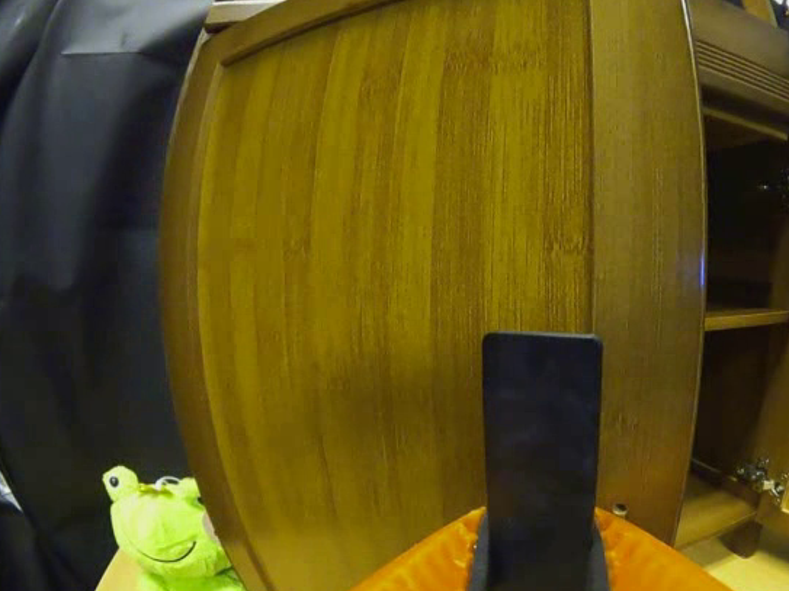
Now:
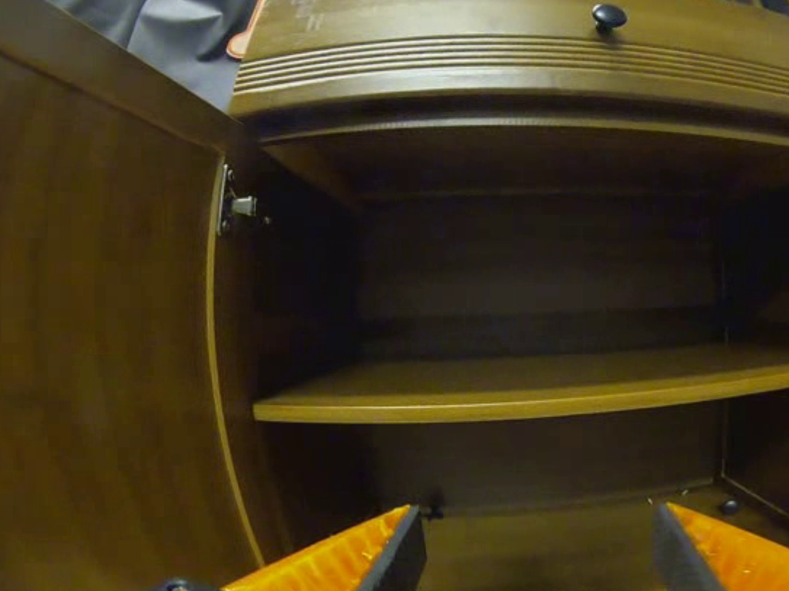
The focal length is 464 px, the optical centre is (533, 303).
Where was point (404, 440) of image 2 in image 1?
hidden
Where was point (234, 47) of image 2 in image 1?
out of view
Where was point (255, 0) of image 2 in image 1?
out of view
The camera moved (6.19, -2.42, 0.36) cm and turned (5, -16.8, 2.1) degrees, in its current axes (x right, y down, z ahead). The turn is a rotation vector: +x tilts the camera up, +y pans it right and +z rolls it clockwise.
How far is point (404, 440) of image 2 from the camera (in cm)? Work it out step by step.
In image 1: hidden, so can't triangulate
Estimated depth ≈ 62.4 cm
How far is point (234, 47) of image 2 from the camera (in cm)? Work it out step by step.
In image 1: out of view, so can't triangulate
Estimated depth ≈ 53.1 cm
